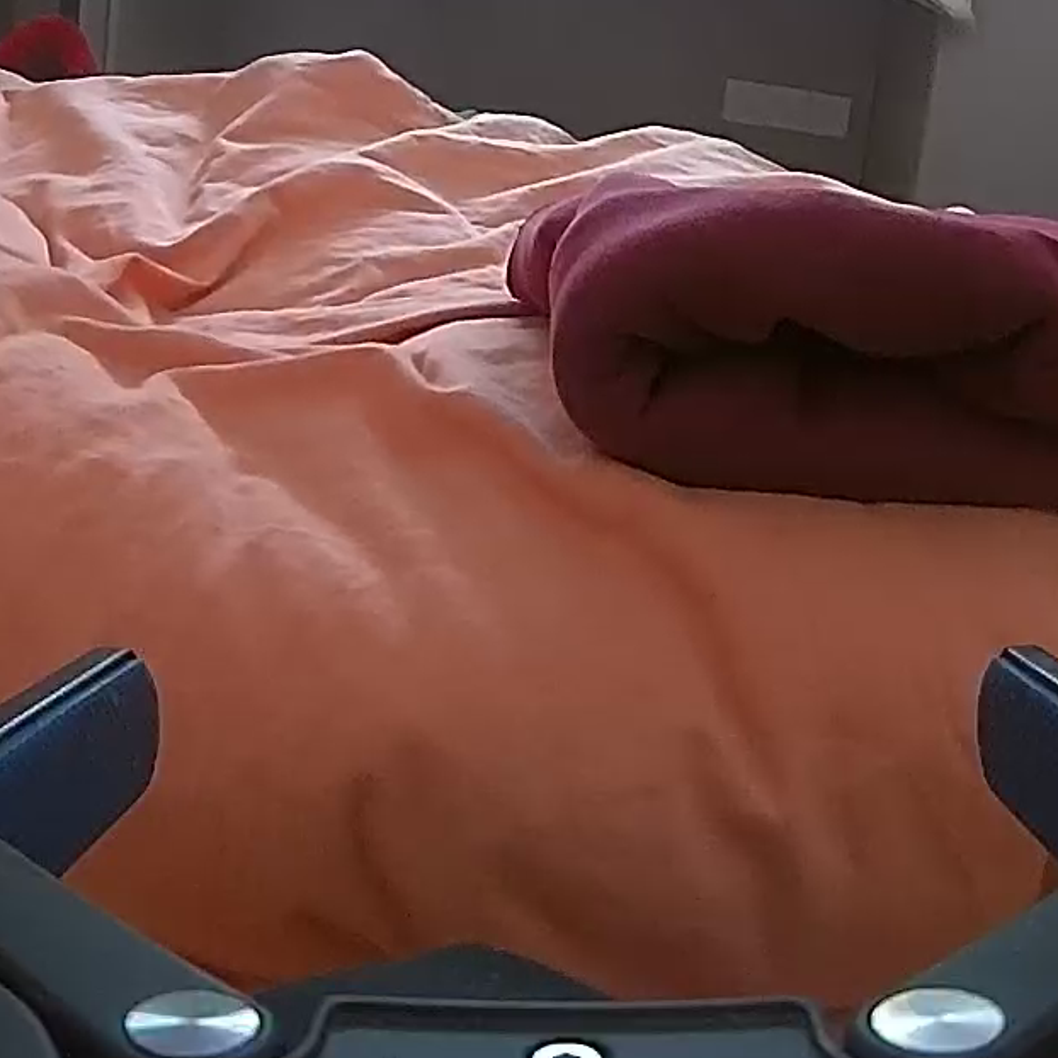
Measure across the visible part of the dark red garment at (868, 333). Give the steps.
Physical size ≈ 8.0 cm
Edges: (854, 503), (880, 199)
Apparent size = √((880 − 854)² + (503 − 199)²) = 305 px
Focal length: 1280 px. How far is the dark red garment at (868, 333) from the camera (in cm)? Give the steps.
Depth = focal length × physical size / apparent size = 1280 × 8.0 / 305 = 33.6 cm
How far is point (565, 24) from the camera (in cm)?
249.6
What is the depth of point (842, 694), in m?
0.273
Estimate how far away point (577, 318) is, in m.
0.319
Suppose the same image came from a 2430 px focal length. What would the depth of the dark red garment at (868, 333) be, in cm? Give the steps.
Depth = focal length × physical size / apparent size = 2430 × 8.0 / 305 = 63.7 cm
